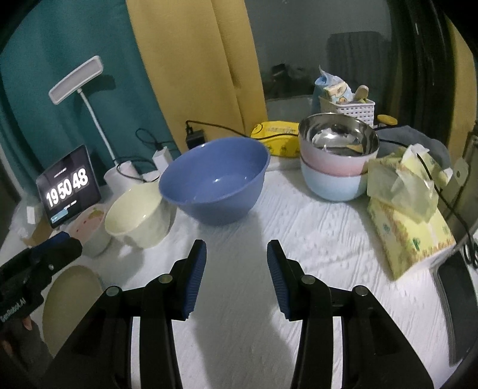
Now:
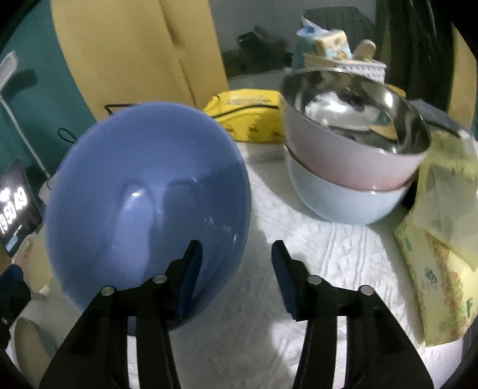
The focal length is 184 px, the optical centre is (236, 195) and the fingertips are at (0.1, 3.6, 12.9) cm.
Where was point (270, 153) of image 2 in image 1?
[293, 164]
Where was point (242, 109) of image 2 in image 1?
[277, 135]
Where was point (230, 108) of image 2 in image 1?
[270, 134]
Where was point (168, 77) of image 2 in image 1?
[227, 105]
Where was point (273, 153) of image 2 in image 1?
[294, 164]
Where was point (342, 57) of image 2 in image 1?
[343, 101]
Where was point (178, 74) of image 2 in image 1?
[234, 104]
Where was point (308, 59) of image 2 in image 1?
[322, 101]
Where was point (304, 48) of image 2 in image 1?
[319, 93]
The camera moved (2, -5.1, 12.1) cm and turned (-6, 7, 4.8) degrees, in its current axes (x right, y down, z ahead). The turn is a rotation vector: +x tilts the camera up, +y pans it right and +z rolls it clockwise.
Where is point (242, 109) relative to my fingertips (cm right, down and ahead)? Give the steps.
Same point in image 1: (277, 135)
Lens distortion: small
With the camera's turn undone = (277, 135) rotated by (6, -7, -4.8) degrees = (249, 112)
Parallax in x = 249 - 242 = 7 px, too small to triangulate
Depth ≈ 18.5 cm
Right of the camera ≈ 0.6 cm
Down from the camera ≈ -9.3 cm
Offset = (right, down, depth) - fingertips = (0.6, -9.3, 18.5) - (0.1, 3.6, 12.9) = (0.5, -12.9, 5.6) cm
Between the fingers? no
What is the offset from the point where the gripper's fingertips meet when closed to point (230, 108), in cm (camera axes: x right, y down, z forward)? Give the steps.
Same point in image 1: (270, 134)
Lens distortion: too large to triangulate
Depth ≈ 20.7 cm
Right of the camera ≈ -0.7 cm
Down from the camera ≈ -10.7 cm
Offset = (right, down, depth) - fingertips = (-0.7, -10.7, 20.7) - (0.1, 3.6, 12.9) = (-0.8, -14.3, 7.8) cm
Between the fingers? no
